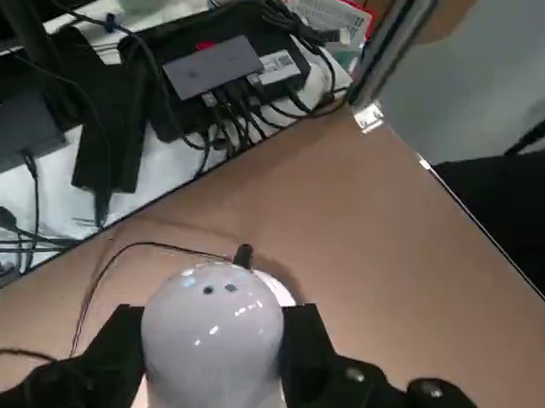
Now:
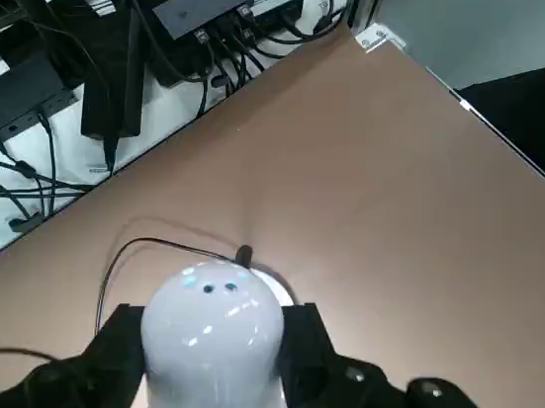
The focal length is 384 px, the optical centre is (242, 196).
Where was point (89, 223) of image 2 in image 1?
[71, 283]
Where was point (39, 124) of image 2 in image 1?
[24, 167]
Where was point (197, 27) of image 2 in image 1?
[206, 90]
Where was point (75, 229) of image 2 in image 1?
[55, 289]
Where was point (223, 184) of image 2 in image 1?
[217, 252]
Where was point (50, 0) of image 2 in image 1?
[51, 36]
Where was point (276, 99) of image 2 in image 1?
[276, 169]
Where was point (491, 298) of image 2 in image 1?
[469, 391]
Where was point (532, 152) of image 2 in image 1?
[498, 235]
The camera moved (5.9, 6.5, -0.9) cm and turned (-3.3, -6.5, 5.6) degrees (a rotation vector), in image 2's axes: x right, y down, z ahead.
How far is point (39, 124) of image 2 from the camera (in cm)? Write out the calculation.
Same point in image 1: (24, 167)
Lens distortion: small
Without the rotation = (24, 167) rotated by (3.3, 6.5, -5.6) degrees = (75, 165)
Disparity in y = 165 − 124 = 41 px
Pixels from centre = 165 − 196 = -31 px
Depth = (focal length × move down − pixels from centre × move ahead) / disparity = (384 × 6.5 − (-31) × (-0.9)) / 41 = (2496 − 27.9) / 41 = 2468.1 / 41 = 60.2 cm
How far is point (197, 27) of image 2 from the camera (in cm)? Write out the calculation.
Same point in image 1: (206, 90)
Lens distortion: small
Without the rotation = (206, 90) rotated by (3.3, 6.5, -5.6) degrees = (238, 68)
Disparity in x = 238 − 197 = 41 px
Pixels from centre = 238 − 242 = -4 px
Depth = (focal length × move right − pixels from centre × move ahead) / disparity = (384 × 5.9 − (-4) × (-0.9)) / 41 = (2265.6 − 3.6) / 41 = 2262 / 41 = 55.2 cm
